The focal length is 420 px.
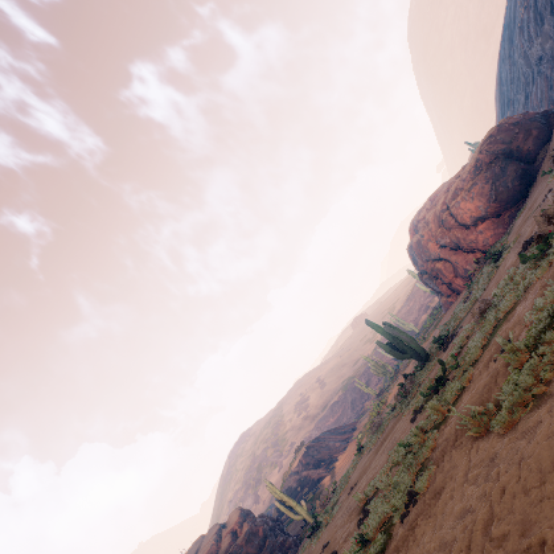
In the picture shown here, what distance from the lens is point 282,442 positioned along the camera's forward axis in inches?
2777

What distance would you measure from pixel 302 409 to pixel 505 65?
5991cm

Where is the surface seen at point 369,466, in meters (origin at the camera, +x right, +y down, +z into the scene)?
(3.12, 6.35, 13.56)

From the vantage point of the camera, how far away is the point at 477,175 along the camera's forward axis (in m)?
21.5

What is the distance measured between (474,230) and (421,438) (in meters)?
17.0

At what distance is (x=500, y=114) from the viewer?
202ft

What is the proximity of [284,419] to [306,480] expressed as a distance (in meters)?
44.9

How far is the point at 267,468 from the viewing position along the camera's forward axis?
6850 centimetres

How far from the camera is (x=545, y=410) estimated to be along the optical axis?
3.82 metres

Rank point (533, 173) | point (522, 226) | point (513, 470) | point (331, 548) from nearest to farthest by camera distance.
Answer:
1. point (513, 470)
2. point (331, 548)
3. point (522, 226)
4. point (533, 173)

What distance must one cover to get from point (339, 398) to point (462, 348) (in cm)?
5613

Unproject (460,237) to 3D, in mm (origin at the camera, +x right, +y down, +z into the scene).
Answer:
(9919, -2028, 22644)

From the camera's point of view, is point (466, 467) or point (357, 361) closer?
point (466, 467)

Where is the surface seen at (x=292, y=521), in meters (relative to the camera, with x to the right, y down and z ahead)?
(1.29, 18.95, 31.17)

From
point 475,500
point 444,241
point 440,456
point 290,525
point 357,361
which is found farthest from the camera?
point 357,361

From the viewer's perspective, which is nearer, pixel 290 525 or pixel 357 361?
pixel 290 525

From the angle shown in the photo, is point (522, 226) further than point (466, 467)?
Yes

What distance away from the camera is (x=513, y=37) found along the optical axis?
49144 millimetres

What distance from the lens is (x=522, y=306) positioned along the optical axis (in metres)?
7.48

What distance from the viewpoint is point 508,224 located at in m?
20.8

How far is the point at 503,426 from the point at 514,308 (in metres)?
4.34

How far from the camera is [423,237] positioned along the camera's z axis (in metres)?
25.3

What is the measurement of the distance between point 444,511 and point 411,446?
357cm
